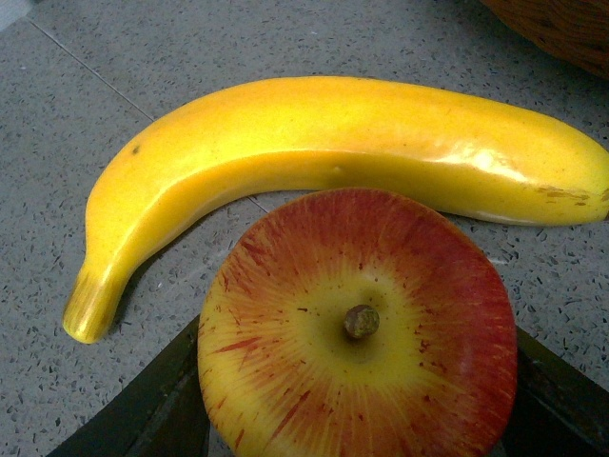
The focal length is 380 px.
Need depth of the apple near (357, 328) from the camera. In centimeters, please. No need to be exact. 7 cm.
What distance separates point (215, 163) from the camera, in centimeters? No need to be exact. 14 cm.
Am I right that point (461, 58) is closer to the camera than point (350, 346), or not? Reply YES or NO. NO.
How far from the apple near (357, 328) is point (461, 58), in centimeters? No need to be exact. 16 cm.
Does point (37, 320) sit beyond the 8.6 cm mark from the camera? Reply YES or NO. YES.
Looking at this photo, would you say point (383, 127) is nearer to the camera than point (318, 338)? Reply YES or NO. NO.
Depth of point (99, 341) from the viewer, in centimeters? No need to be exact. 15 cm.
